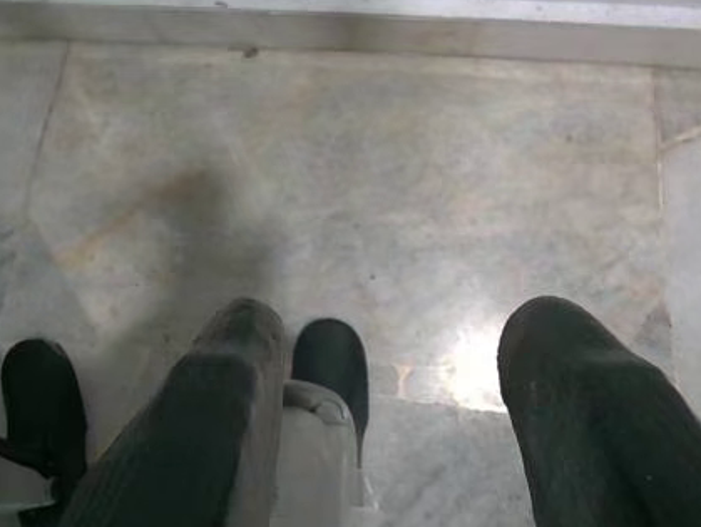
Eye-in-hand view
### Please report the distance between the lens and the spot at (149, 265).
approx. 64.7 centimeters

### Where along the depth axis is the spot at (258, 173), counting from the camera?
approx. 64.8 centimeters

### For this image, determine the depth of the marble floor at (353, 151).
approx. 64.6 centimeters

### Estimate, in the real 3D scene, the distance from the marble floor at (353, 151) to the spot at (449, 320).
approx. 18.3 centimeters

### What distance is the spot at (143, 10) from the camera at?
approx. 58.7 centimeters

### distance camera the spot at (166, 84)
approx. 65.5 centimeters

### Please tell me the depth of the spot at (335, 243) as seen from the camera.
approx. 64.2 centimeters

